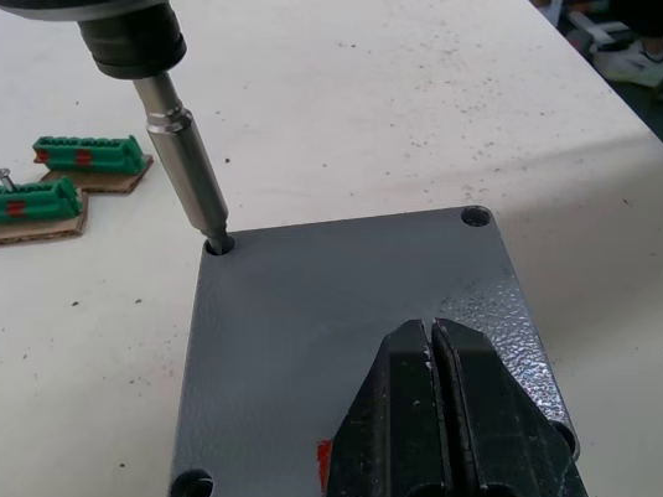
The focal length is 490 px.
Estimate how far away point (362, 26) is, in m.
0.33
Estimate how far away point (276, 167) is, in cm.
23.8
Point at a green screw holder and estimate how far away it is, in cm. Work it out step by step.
Location: (112, 155)
Edges: (36, 155), (141, 155)
Size in pixels = 141 - 36 = 105 px
Physical size ≈ 4.9 cm
Depth = focal length * physical size / size in pixels = 490 * 4.9 / 105 = 22.9 cm
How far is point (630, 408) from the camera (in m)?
0.15
